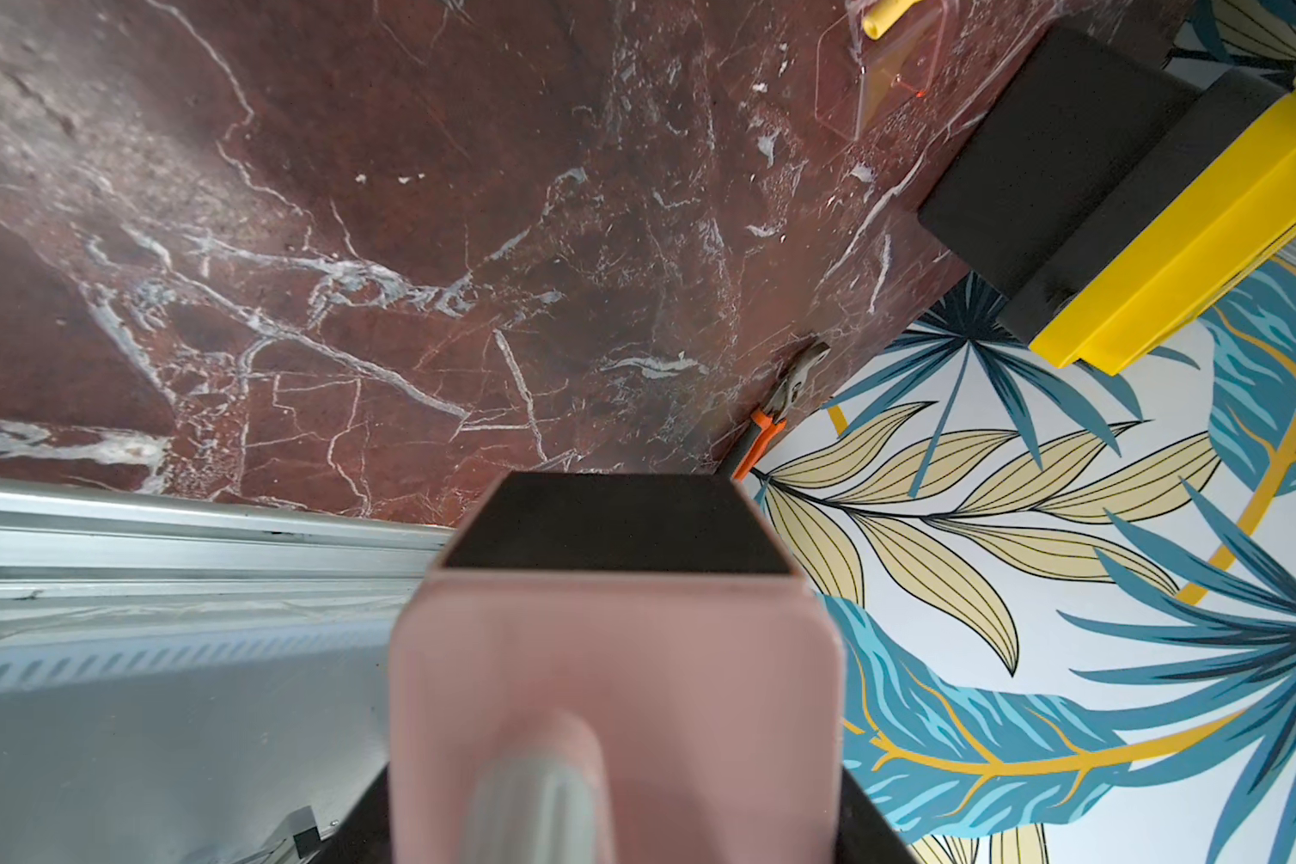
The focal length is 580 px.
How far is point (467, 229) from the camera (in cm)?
24.3
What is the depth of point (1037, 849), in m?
0.598
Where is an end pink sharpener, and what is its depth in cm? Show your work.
Pixel: (619, 665)
Endpoints: (390, 706), (841, 706)
Size in pixels = 841 - 390 = 451 px
Actual size ≈ 5.2 cm
Depth = focal length × actual size / size in pixels = 580 × 5.2 / 451 = 6.7 cm
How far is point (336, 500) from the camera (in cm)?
32.0
